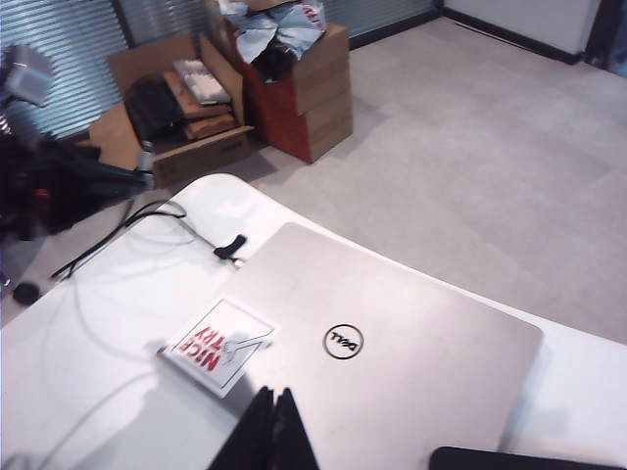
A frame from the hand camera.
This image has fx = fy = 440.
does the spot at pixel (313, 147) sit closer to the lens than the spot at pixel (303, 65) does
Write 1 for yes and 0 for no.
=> 0
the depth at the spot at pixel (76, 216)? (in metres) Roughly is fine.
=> roughly 0.4 metres
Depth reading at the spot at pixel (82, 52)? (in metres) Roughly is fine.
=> roughly 2.0 metres
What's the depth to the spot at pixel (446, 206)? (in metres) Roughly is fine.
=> roughly 1.6 metres
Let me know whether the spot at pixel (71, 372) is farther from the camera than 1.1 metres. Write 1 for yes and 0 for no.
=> 0
